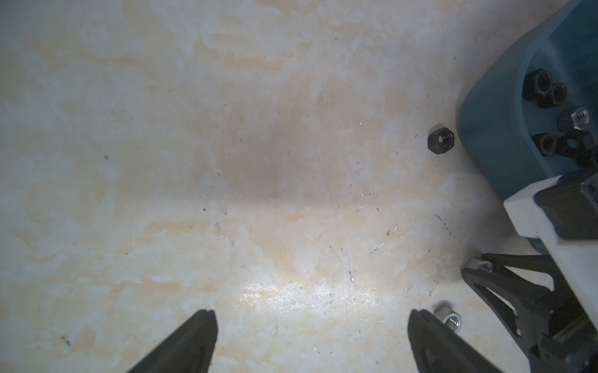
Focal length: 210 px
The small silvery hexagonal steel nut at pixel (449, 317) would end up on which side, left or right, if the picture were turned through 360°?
Right
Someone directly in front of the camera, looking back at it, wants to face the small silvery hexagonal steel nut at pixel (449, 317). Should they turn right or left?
Left
